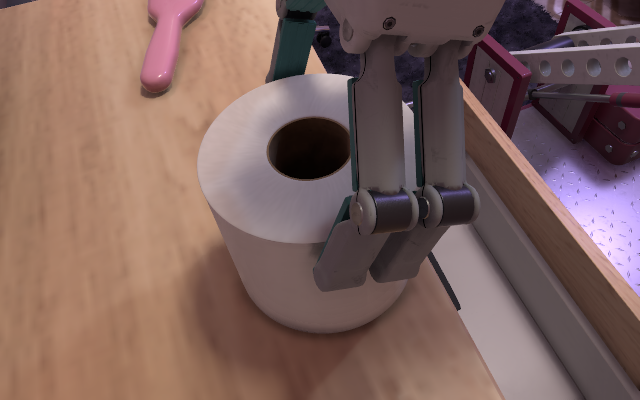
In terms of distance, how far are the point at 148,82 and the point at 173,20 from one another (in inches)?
3.44

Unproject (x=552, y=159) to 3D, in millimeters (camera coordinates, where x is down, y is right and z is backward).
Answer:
(-105, 601, -1248)

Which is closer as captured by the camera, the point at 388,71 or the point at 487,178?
the point at 388,71

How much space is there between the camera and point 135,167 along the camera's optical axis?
1.221ft

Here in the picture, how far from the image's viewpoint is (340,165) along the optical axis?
26.8cm

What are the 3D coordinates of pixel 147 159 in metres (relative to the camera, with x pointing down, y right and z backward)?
(-0.032, -0.134, -0.376)

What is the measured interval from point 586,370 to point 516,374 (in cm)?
8.3

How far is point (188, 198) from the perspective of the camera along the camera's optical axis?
1.144 feet

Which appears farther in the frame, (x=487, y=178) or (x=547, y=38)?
(x=547, y=38)

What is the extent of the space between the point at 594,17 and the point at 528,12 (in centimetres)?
106.2

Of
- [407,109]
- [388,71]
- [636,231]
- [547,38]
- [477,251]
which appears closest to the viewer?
[388,71]

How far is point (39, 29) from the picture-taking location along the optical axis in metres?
0.505

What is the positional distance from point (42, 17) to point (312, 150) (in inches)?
16.65

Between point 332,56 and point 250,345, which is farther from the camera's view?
point 332,56

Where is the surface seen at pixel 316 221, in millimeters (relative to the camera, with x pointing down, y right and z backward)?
(9, -2, -207)

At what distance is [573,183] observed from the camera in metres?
1.197

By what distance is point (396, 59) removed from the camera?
1920mm

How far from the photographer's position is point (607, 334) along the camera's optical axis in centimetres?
54.0

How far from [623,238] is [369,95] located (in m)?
1.159

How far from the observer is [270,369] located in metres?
0.269

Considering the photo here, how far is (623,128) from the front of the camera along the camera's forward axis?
113.8 centimetres

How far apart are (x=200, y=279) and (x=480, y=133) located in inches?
19.75

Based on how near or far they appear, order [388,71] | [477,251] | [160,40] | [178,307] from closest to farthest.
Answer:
[388,71]
[178,307]
[160,40]
[477,251]
